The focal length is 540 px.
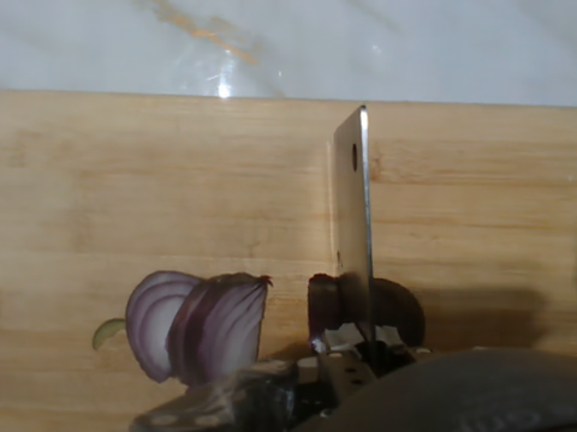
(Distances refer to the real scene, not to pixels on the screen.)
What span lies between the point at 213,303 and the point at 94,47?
14.8 cm

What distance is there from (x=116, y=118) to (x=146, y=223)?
5.3 cm

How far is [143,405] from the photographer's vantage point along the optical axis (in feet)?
0.879

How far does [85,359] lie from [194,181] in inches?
4.08

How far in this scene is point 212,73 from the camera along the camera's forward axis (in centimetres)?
28.1

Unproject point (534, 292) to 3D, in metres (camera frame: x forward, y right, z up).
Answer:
(0.268, 0.118, -0.037)

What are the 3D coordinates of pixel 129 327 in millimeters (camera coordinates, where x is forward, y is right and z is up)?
(260, -77, -54)

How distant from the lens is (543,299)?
26.8 cm

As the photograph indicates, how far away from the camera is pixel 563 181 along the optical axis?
0.266 metres

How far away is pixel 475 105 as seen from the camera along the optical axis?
26.4 cm

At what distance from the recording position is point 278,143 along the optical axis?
0.865 ft

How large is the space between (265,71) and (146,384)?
0.170 metres

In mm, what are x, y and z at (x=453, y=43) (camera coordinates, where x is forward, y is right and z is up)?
(281, 84, 87)

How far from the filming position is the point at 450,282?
267 mm

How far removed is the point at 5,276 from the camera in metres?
0.265

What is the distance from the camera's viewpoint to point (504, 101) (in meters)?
0.282

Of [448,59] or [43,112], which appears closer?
[43,112]

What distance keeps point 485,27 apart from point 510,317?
0.477 feet

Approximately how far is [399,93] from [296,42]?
0.193ft
